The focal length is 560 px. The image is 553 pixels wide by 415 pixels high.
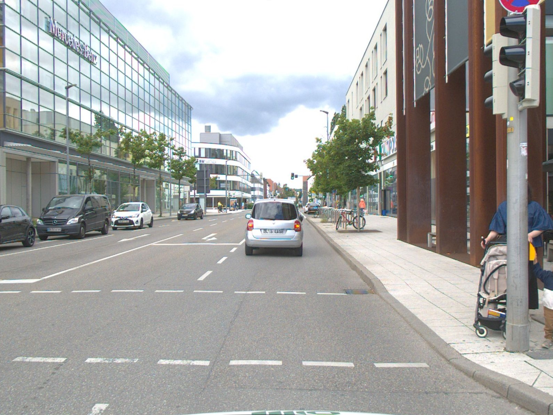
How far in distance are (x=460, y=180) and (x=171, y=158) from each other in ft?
169

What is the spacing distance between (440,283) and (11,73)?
104ft

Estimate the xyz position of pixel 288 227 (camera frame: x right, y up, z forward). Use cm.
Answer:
(31, -51, 1509)

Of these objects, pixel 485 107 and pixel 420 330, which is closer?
pixel 420 330

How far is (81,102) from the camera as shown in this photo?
43.5 meters

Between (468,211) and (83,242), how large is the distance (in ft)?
43.8

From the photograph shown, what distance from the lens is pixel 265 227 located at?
49.4ft

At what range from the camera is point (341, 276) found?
1144cm

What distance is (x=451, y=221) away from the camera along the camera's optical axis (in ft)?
50.0

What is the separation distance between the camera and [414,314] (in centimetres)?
743

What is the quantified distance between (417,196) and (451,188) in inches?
140

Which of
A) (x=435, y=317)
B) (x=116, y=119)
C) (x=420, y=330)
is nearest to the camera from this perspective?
(x=420, y=330)

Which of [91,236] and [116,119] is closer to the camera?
[91,236]

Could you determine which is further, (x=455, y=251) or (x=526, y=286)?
(x=455, y=251)

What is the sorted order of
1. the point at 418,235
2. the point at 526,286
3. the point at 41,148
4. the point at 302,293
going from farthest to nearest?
1. the point at 41,148
2. the point at 418,235
3. the point at 302,293
4. the point at 526,286

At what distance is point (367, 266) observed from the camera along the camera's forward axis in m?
12.1

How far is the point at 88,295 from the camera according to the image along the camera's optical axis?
8.91 m

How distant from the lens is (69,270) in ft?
39.9

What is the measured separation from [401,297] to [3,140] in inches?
1200

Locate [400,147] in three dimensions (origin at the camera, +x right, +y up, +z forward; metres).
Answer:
(4.52, 2.07, 20.44)

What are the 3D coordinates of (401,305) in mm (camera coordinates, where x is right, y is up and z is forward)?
(1791, -1338, 8036)

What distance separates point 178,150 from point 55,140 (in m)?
26.0

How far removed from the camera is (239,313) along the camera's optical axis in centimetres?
760
